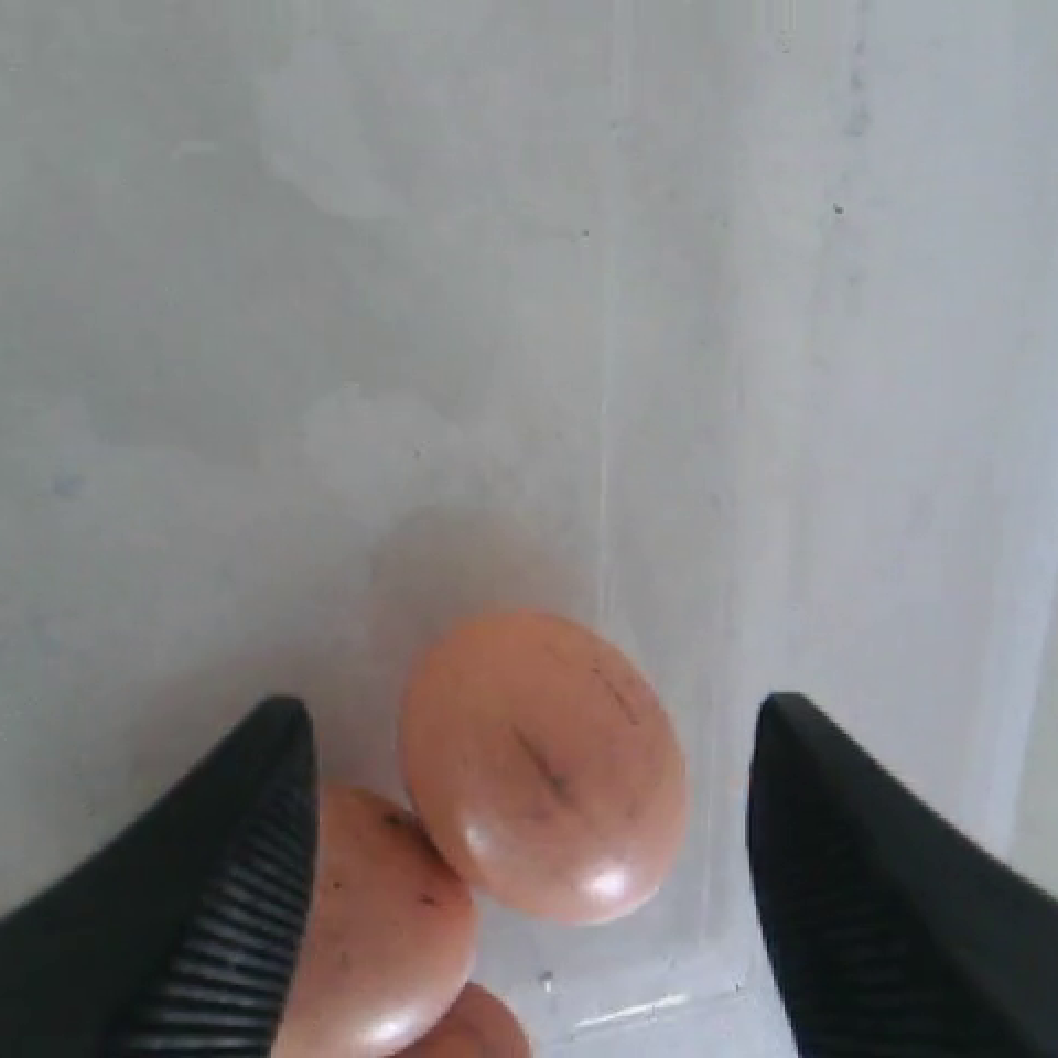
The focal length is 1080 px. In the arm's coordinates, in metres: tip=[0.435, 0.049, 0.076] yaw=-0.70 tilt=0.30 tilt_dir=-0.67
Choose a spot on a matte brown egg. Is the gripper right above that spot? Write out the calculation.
Matte brown egg: at (543, 765)
Spot straight below the gripper: (408, 515)
Error right in the image ~ 0.012 m
Error up in the image ~ -0.025 m
Image right, in the arm's axes = (cos(yaw), sin(yaw)) = (cos(-0.70), sin(-0.70)) = (0.765, -0.644)
Image up, in the arm's axes = (-sin(yaw), cos(yaw)) = (0.644, 0.765)
Move = error right * image right + error up * image up = 0.012 * (0.765, -0.644) + (-0.025) * (0.644, 0.765) = (-0.007, -0.027) m
Goal = tip + move = (0.435, 0.049) + (-0.007, -0.027) = (0.428, 0.022) m
Distance to move = sqrt((-0.007)**2 + (-0.027)**2) = 0.028 m
Lined up (within 0.02 m)? 0.028 >= 0.02, so no
